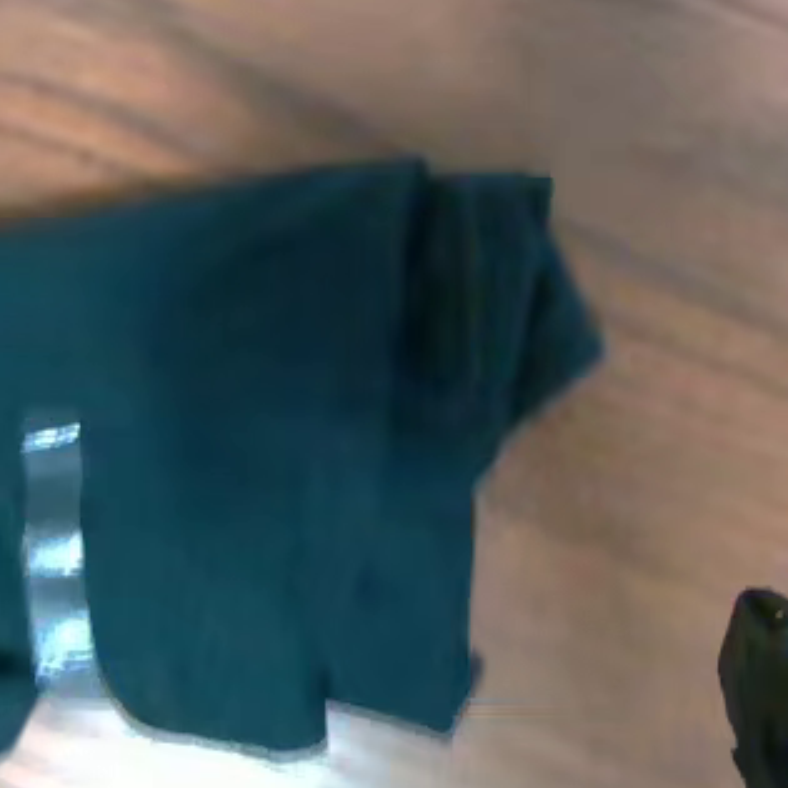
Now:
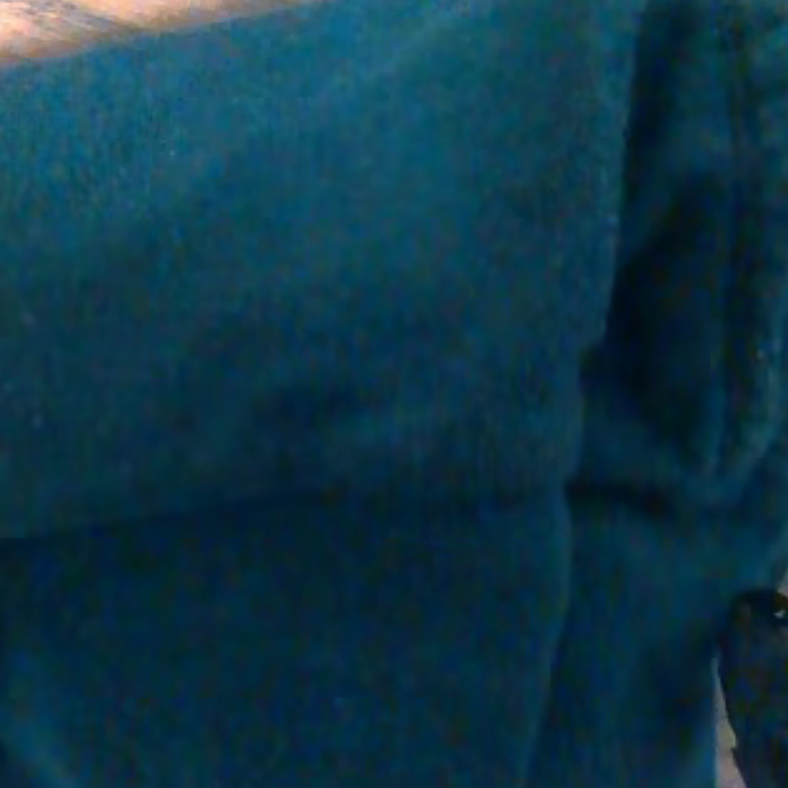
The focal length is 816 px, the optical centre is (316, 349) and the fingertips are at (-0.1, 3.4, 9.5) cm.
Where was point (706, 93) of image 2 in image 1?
[442, 232]
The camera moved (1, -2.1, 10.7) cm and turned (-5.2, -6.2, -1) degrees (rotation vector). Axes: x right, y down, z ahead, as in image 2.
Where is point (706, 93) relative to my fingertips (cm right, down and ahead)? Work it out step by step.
Match in image 1: (442, 232)
Lens distortion: small
Without the rotation = (442, 232) rotated by (5.2, 6.2, 1) degrees = (540, 155)
Parallax in x = 540 − 706 = -166 px
Pixels from centre = 540 − 316 = 224 px
Depth = (focal length × move right − pixels from centre × move ahead) ÷ parallax = (816 × 1 − 224 × 10.7) ÷ (-166) = (816 − 2396.8) ÷ (-166) = -1580.8 ÷ (-166) = 9.5 cm
Right of the camera = (x − centre x) × depth ÷ focal length = (706 − 316) × 9.5 ÷ 816 = 4.5 cm
Down from the camera = (y − centre y) × depth ÷ focal length = (93 − 349) × 9.5 ÷ 816 = -3.0 cm
Offset = (right, down, depth) − fingertips = (4.5, -3.0, 9.5) − (-0.1, 3.4, 9.5) = (4.6, -6.4, 0.0) cm
Between the fingers? no
